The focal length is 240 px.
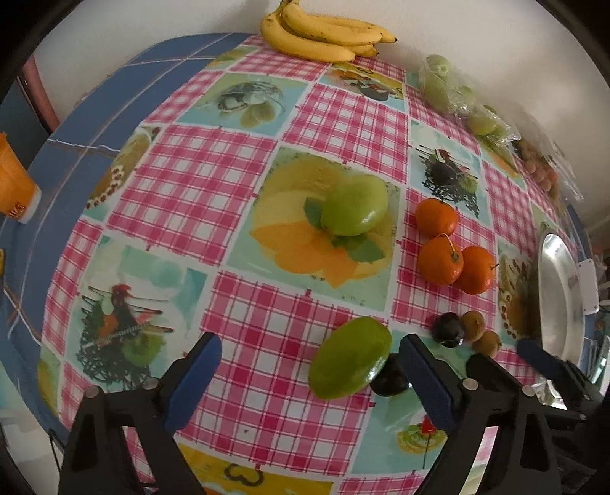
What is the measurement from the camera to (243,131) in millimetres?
183

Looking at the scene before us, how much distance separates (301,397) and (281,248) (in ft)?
0.325

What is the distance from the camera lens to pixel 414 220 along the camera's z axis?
0.182 meters

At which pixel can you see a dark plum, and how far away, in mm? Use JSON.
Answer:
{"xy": [389, 377], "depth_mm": 125}

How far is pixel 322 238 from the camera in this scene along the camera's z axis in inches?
6.46

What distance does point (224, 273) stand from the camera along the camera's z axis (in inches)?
5.77

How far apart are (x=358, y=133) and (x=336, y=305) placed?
0.558ft

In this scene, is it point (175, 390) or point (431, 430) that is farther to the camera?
point (431, 430)

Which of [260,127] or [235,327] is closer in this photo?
[235,327]

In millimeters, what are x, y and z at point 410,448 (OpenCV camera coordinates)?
(77, 138, 126)

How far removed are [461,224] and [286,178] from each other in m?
0.170

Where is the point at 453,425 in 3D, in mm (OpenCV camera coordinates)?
(46, 50, 51)

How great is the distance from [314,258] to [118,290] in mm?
148

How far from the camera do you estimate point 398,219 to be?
179 millimetres

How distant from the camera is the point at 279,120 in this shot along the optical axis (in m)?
0.193

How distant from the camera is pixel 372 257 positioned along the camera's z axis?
16.6 cm

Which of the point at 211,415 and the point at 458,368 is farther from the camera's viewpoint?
the point at 458,368

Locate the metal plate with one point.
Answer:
(561, 297)

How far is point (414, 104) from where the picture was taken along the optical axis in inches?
9.49
